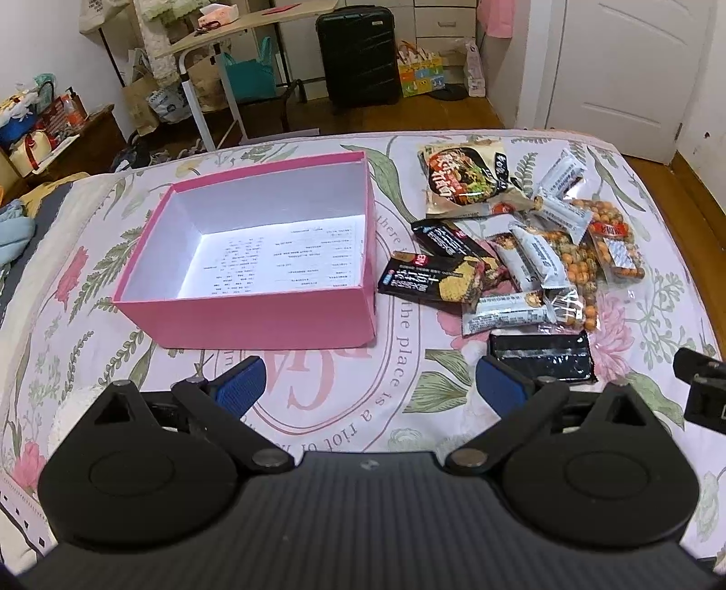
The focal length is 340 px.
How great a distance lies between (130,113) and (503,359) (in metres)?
2.067

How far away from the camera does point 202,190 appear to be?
1.390 feet

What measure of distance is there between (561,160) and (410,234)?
0.248 meters

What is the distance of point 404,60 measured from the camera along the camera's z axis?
1488 millimetres

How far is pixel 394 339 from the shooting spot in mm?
360

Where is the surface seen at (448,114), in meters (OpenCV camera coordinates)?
(0.402, -0.824, 1.493)

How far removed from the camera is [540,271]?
0.327 meters

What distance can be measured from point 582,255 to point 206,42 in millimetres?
1115

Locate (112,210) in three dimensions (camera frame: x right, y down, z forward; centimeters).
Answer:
(-58.0, -16.3, 60.3)

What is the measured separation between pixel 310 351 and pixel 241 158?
0.460 m

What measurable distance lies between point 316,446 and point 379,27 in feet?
5.309

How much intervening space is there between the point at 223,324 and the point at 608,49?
158.3 centimetres

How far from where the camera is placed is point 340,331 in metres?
0.327

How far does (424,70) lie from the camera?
5.010 ft

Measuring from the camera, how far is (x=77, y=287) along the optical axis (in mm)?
469

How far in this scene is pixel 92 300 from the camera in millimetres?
442

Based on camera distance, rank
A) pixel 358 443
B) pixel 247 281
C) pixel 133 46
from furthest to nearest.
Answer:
pixel 133 46 > pixel 247 281 > pixel 358 443

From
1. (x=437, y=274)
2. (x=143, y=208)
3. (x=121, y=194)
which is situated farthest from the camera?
(x=121, y=194)

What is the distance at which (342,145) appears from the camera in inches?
23.59

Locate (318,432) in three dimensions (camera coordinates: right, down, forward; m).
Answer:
(-0.047, 0.146, 0.305)

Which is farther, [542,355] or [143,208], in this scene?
[143,208]
